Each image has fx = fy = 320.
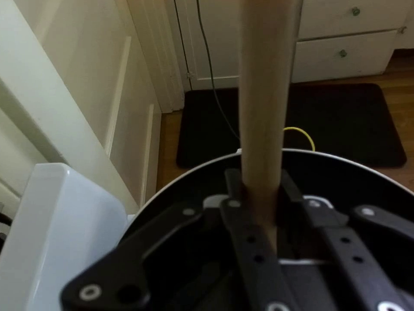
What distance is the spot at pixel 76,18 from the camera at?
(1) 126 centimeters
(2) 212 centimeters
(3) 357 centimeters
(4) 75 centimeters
4

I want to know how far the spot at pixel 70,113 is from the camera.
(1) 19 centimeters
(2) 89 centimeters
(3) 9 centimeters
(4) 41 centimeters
4

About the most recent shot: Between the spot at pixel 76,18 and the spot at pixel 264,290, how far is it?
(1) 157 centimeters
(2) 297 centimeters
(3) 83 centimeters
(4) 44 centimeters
3

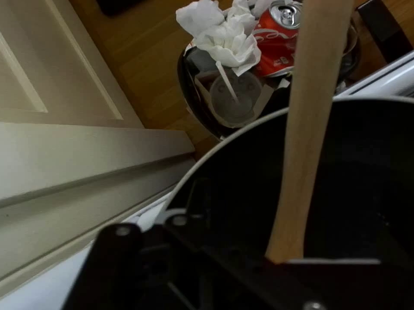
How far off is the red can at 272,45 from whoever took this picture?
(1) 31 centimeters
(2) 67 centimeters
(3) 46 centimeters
3

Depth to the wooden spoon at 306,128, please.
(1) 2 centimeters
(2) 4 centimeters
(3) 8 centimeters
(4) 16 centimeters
4

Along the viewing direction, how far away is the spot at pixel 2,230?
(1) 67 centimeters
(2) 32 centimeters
2

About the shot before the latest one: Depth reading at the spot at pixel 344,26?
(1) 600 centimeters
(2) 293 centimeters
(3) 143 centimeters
3

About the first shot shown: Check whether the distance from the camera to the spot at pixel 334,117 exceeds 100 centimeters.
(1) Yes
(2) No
1

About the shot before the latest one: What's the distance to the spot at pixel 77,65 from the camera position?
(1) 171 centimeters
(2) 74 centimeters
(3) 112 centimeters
2

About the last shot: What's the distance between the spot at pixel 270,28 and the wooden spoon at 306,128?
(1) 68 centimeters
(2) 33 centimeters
2

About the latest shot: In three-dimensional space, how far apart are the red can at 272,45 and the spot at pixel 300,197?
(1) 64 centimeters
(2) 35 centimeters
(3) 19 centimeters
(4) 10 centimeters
2

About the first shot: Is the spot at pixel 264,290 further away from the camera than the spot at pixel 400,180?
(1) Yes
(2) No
2

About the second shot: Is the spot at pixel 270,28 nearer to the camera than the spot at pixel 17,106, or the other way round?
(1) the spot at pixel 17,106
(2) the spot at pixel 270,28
2

